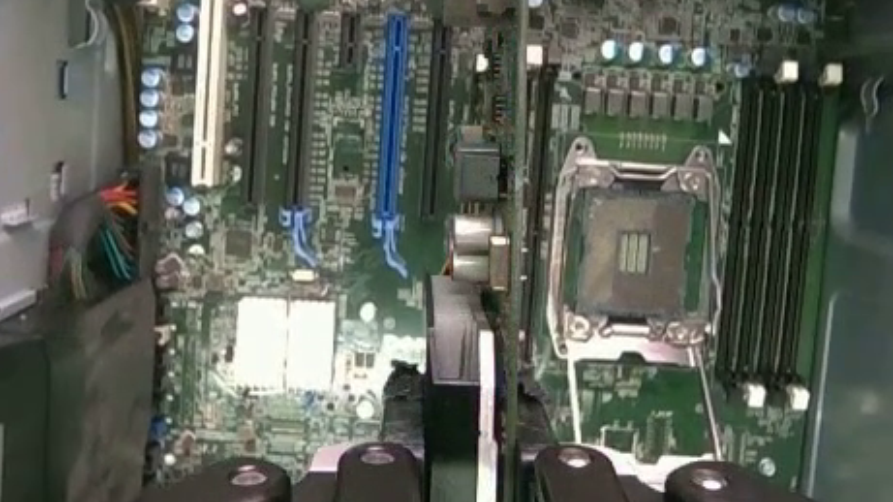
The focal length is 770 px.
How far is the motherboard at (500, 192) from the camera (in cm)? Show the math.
True size ≈ 30.3 cm
Endpoints: (166, 190), (825, 194)
Size in pixels = sqrt((825 - 166)^2 + (194 - 190)^2) = 659 px
Distance = focal length * true size / size in pixels = 770 * 30.3 / 659 = 35.4 cm
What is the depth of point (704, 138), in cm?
35.2
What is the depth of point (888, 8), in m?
0.319
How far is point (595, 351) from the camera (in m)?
0.345
